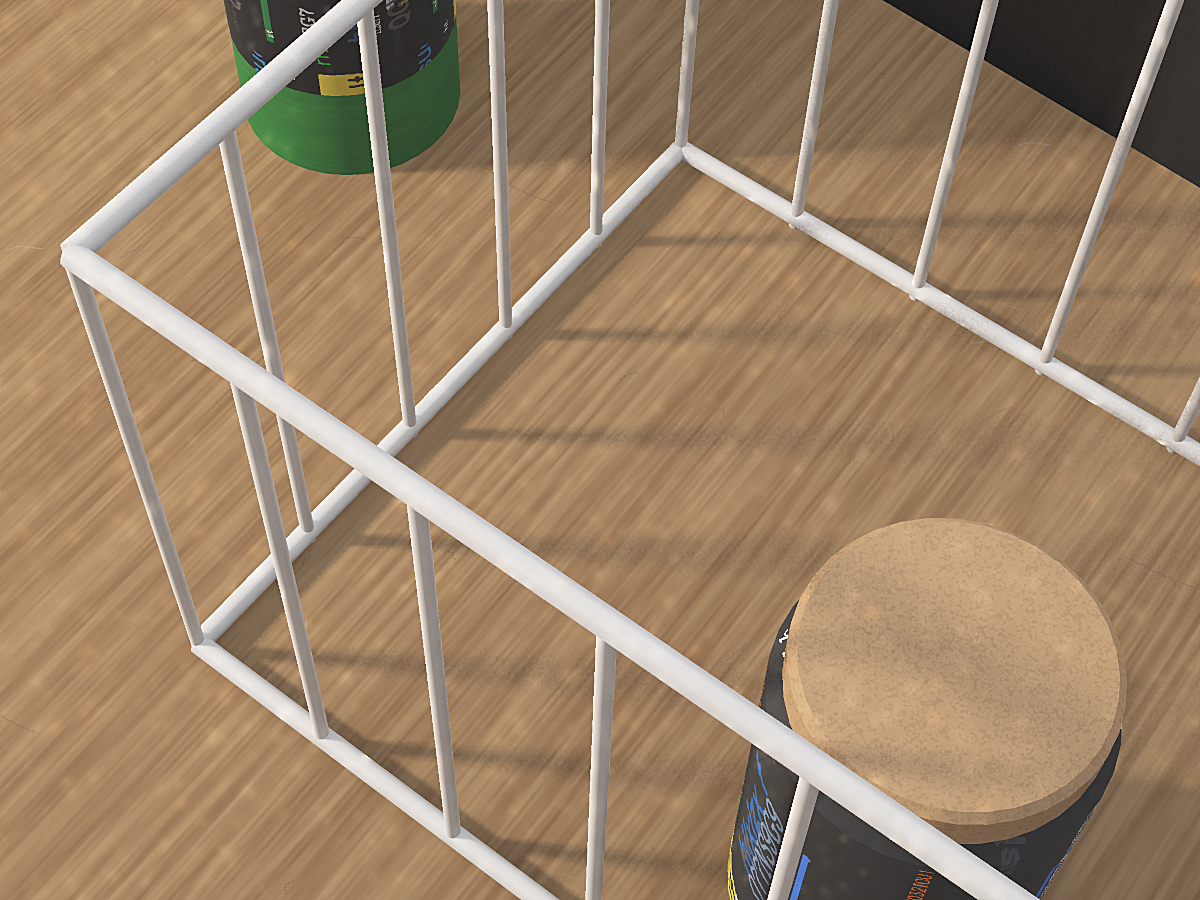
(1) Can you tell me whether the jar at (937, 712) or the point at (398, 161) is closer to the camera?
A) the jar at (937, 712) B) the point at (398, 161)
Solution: A
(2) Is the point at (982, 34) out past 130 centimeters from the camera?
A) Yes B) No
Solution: B
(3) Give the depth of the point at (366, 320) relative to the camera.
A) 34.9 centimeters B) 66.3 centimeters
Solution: B
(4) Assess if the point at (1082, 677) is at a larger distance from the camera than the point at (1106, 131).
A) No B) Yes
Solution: A
